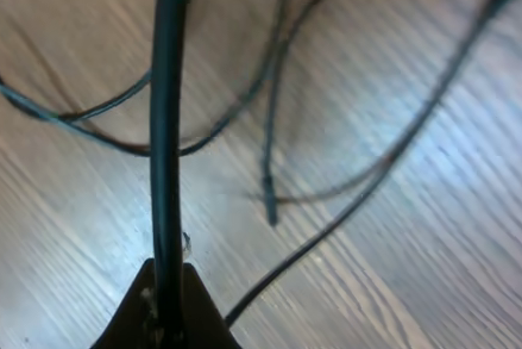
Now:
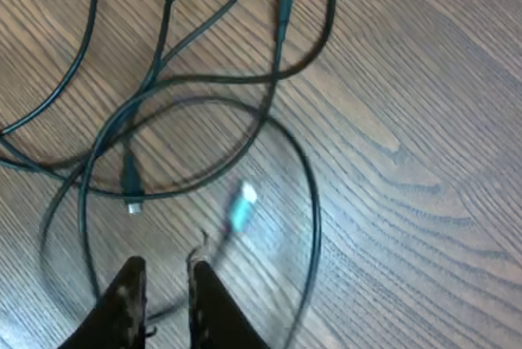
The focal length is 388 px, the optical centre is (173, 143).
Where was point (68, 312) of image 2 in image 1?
hidden
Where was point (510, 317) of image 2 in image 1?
out of view
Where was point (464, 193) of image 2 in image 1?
out of view
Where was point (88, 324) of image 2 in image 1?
on the gripper
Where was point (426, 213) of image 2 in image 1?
out of view
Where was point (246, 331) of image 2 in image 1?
on the gripper
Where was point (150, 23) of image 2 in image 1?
out of view
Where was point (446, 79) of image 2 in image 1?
out of view
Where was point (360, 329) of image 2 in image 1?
out of view
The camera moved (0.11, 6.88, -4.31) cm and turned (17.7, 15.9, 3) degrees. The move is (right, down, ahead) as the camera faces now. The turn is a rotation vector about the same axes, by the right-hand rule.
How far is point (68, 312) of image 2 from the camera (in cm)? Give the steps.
Match in image 1: hidden, so can't triangulate
Estimated depth ≈ 27.1 cm
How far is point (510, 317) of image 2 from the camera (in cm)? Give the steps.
Match in image 1: out of view, so can't triangulate
Estimated depth ≈ 25.7 cm
